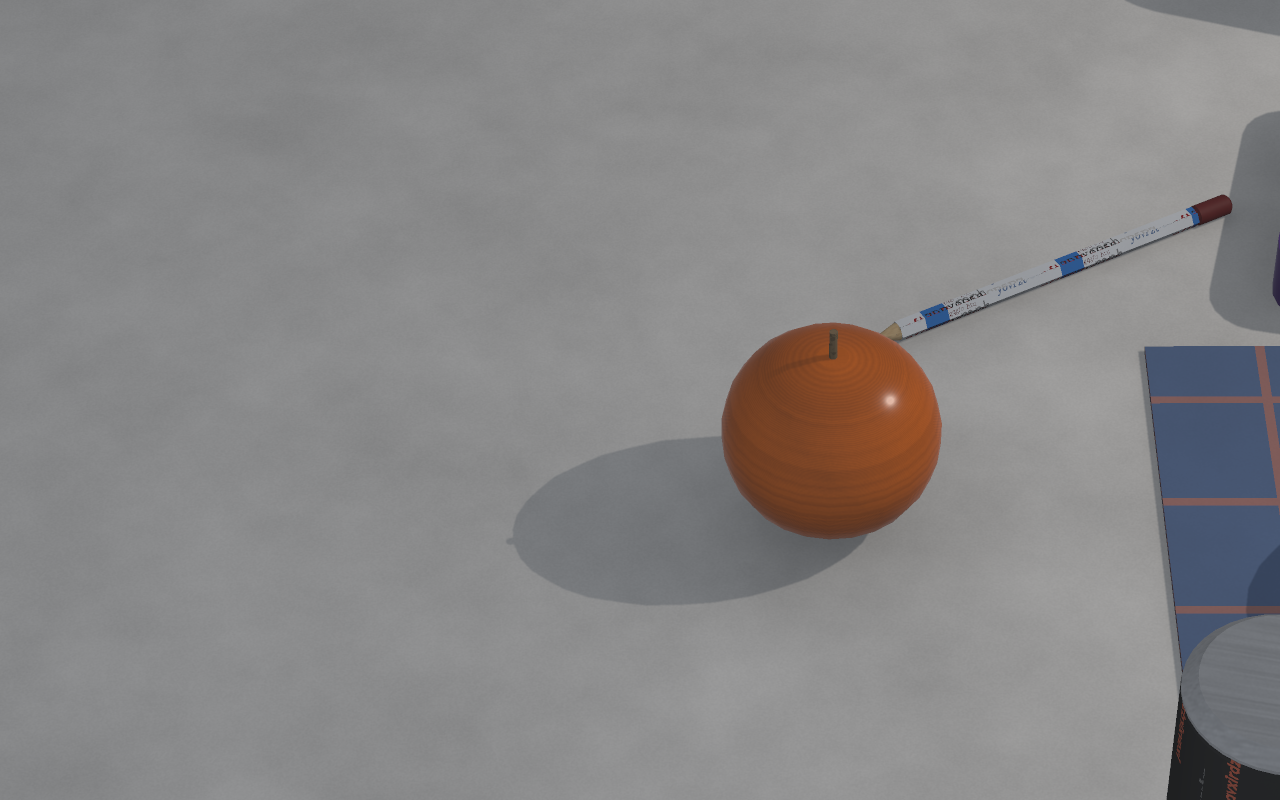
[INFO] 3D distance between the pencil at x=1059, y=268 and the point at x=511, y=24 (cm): 23.2
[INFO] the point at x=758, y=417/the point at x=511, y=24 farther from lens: point at x=511, y=24
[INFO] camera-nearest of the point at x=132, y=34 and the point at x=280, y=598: point at x=280, y=598
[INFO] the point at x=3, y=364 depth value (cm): 121.3
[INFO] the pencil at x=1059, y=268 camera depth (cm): 122.8
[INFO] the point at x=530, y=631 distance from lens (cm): 112.3
